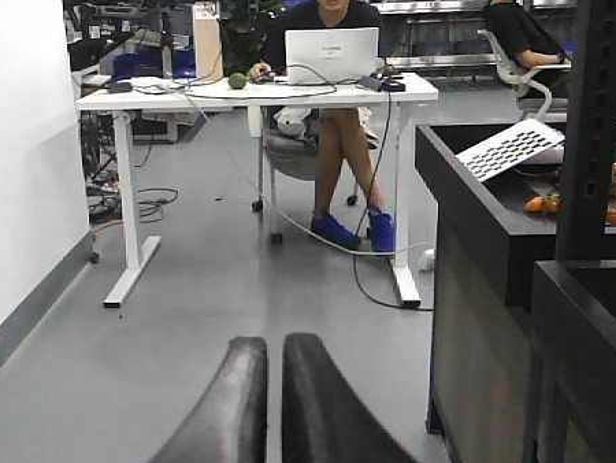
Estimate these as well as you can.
Operator: The spot at pixel 62,344 — depth? Give it in m.
Robot: 2.15 meters
Operator: closer one? the spot at pixel 341,402 / the spot at pixel 416,323
Robot: the spot at pixel 341,402
Operator: Can you estimate how far the spot at pixel 483,207 is from the spot at pixel 319,167? Give it in m.
Robot: 1.88 meters
Operator: In this picture, how far from the camera is the spot at pixel 483,207? Give it in m.
Robot: 1.02 meters
Operator: Tell me if the spot at pixel 175,328 is nearer to the camera than 3 meters. Write 1 for yes and 0 for no.
Robot: 1
Operator: How far off is the spot at pixel 218,223 from whoever took this picture? Give it in m.
Robot: 3.28 meters
